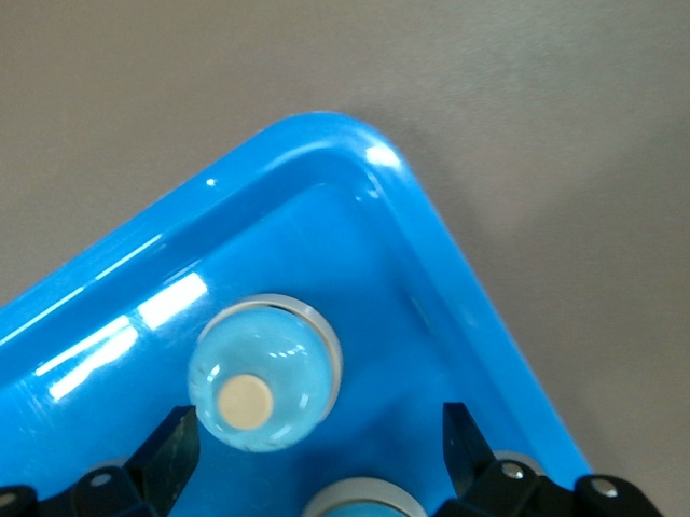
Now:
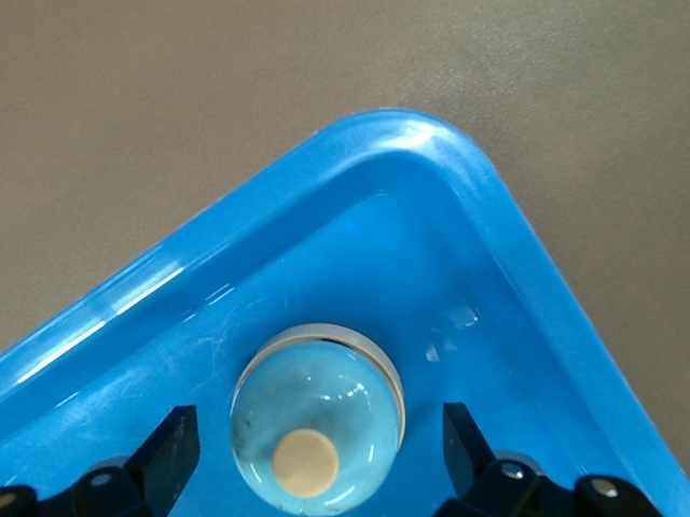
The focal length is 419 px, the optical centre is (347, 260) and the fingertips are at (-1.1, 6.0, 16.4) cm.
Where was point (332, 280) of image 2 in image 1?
[285, 258]
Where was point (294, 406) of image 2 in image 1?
[240, 357]
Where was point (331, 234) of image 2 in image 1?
[283, 218]
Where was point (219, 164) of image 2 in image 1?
[187, 154]
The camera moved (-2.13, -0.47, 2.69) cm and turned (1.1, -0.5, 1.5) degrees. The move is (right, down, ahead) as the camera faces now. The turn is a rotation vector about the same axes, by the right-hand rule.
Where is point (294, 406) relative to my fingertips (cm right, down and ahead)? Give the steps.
Match in image 1: (240, 357)
Lens distortion: small
With the camera's turn undone = (240, 357) rotated by (-1.1, 0.5, -1.5) degrees = (246, 368)
Shift in x = 246 - 294 = -48 px
Pixels from centre = 246 - 347 = -101 px
Depth = (focal length * move right - pixels from centre * move ahead) / shift = (419 * (-2.13) - (-101) * 2.69) / (-48) = (-892.47 - (-271.69)) / (-48) = -620.78 / (-48) = 12.9 cm
Right of the camera = (x - centre x) * depth / focal length = (294 - 347) * 12.9 / 419 = -1.6 cm
Down from the camera = (y - centre y) * depth / focal length = (406 - 260) * 12.9 / 419 = 4.5 cm
From the fingertips = (right, down, depth) - fingertips = (-1.6, 4.5, 12.9) - (-1.1, 6.0, 16.4) = (-0.5, -1.5, -3.5) cm
Would the fingertips close on that exact spot? no
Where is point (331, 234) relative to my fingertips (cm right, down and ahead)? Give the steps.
Match in image 1: (283, 218)
Lens distortion: small
With the camera's turn undone = (283, 218) rotated by (-1.1, 0.5, -1.5) degrees = (286, 228)
Shift in x = 286 - 331 = -45 px
Pixels from centre = 286 - 347 = -61 px
Depth = (focal length * move right - pixels from centre * move ahead) / shift = (419 * (-2.13) - (-61) * 2.69) / (-45) = (-892.47 - (-164.09)) / (-45) = -728.38 / (-45) = 16.2 cm
Right of the camera = (x - centre x) * depth / focal length = (331 - 347) * 16.2 / 419 = -0.6 cm
Down from the camera = (y - centre y) * depth / focal length = (234 - 260) * 16.2 / 419 = -1.0 cm
From the fingertips = (right, down, depth) - fingertips = (-0.6, -1.0, 16.2) - (-1.1, 6.0, 16.4) = (0.5, -7.0, -0.2) cm
Would the fingertips close on that exact spot? no
